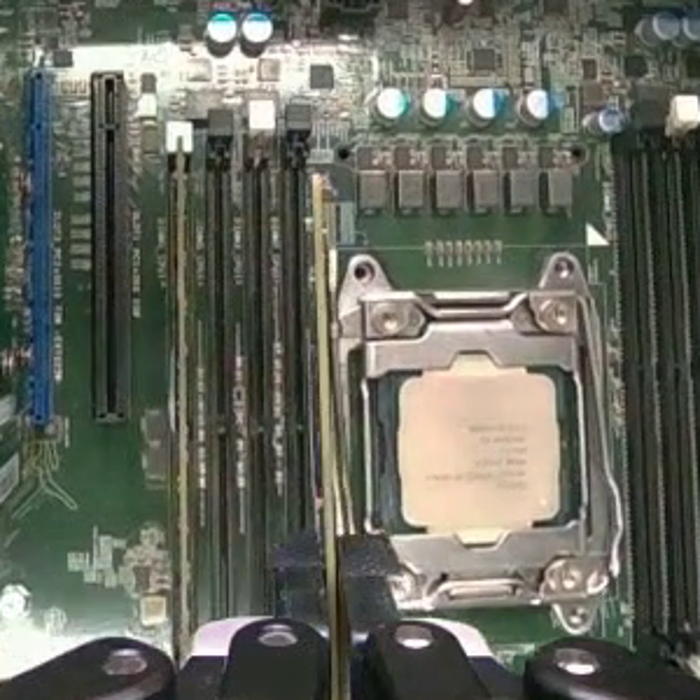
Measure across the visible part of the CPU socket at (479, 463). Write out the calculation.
True size ≈ 8.3 cm
Endpoints: (477, 293), (481, 606)
Apparent size = sqrt((481 - 477)^2 + (606 - 293)^2) = 313 px
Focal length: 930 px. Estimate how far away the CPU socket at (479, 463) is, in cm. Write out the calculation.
Distance = focal length * true size / apparent size = 930 * 8.3 / 313 = 24.7 cm
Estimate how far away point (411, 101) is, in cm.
25.7
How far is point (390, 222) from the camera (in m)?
0.253
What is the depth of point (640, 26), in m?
0.265
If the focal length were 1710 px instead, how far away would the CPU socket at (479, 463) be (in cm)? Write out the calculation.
Distance = focal length * true size / apparent size = 1710 * 8.3 / 313 = 45.3 cm
